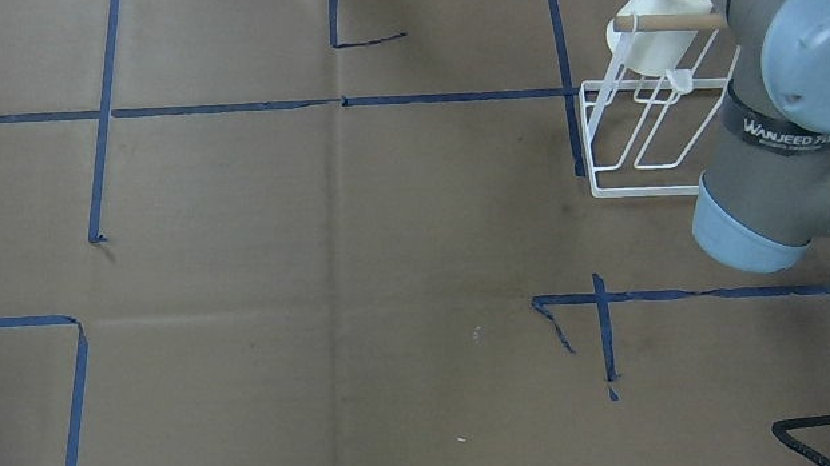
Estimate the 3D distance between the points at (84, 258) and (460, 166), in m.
0.386
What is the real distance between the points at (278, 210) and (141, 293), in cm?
16.0
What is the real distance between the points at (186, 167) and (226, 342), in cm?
20.4
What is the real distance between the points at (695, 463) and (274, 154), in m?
0.497
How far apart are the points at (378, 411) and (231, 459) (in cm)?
13.8
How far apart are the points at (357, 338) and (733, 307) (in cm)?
34.8
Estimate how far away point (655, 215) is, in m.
0.904
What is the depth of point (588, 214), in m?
0.908
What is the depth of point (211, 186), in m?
0.950
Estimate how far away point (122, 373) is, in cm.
86.9
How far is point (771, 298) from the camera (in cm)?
86.5
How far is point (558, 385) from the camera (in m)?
0.843
